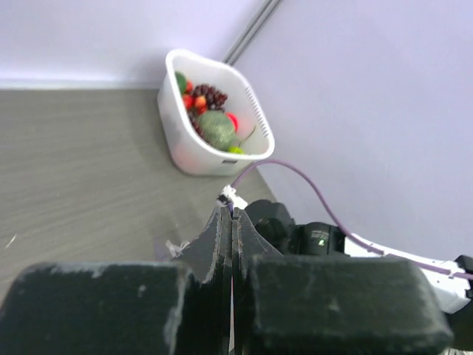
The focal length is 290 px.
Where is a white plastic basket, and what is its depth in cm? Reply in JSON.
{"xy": [194, 157], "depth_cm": 69.5}
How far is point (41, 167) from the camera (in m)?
0.566
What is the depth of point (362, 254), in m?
0.435
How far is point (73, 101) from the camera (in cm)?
68.3
